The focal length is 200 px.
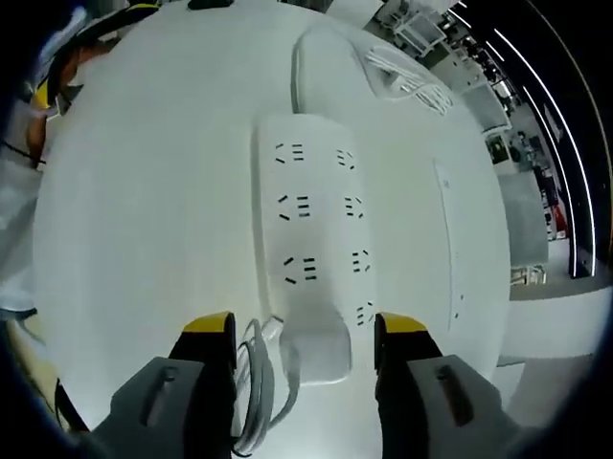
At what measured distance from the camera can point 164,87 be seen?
146 mm

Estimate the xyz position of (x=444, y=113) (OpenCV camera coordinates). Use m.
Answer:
(0.310, -0.258, 0.317)

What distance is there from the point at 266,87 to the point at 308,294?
224 millimetres

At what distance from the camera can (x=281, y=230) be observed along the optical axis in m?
0.15

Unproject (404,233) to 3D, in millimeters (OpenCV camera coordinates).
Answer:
(120, 6, 226)

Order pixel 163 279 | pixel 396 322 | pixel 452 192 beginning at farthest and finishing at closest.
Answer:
1. pixel 452 192
2. pixel 163 279
3. pixel 396 322

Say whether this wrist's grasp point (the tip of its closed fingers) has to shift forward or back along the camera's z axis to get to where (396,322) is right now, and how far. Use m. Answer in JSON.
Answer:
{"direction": "back", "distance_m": 0.040}

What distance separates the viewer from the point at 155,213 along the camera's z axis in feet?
0.45

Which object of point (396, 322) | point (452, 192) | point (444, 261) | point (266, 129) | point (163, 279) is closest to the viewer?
point (396, 322)

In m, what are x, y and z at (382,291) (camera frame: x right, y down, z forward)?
(0.083, 0.068, 0.201)

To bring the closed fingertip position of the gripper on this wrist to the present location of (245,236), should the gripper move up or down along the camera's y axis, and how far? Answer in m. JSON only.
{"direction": "up", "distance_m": 0.049}

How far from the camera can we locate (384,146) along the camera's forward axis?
0.24 meters

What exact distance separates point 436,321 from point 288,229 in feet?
0.87

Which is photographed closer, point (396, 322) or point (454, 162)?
point (396, 322)

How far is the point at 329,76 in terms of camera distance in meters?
0.23

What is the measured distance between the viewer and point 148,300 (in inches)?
4.83

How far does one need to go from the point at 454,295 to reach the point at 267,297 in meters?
0.30

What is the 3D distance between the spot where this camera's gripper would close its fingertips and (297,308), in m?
0.02

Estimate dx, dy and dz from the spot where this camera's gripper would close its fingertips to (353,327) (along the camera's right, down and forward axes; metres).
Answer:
(0.027, 0.024, 0.017)

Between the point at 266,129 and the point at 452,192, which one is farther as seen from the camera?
the point at 452,192

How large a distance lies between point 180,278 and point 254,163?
119 mm

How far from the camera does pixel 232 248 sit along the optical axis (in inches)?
6.19

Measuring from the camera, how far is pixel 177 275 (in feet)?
0.45

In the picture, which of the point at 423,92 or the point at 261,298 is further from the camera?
the point at 423,92

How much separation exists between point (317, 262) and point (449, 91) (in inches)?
32.45

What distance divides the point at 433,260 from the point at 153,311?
0.33 meters

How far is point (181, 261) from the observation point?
140 mm
